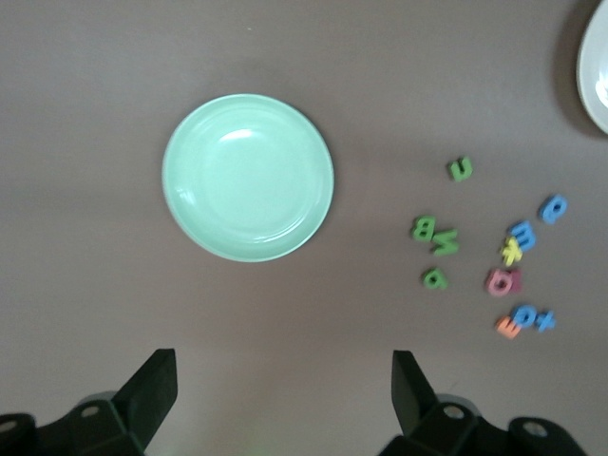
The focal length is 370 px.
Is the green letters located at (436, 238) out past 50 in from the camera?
Nope
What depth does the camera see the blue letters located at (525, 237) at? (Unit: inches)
It's 19.2 in away.
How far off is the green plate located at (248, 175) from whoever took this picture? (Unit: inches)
17.8 in or so.
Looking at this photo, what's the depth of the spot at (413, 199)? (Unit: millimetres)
Maybe 473 mm.
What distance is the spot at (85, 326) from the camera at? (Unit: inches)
Looks like 20.6 in.
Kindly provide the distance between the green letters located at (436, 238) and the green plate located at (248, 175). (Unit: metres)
That's roughly 0.256 m.
